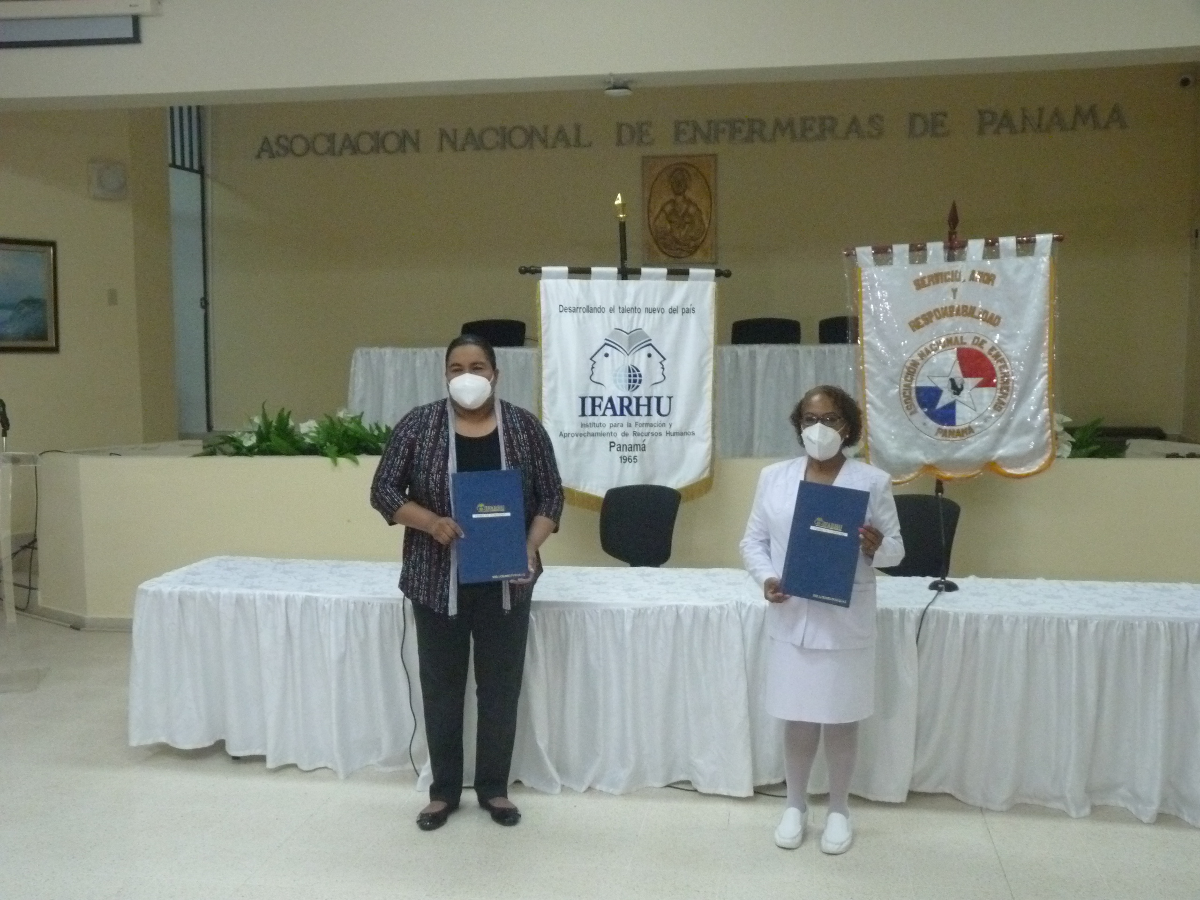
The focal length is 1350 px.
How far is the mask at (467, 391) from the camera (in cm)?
453.1
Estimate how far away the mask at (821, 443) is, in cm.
436.7
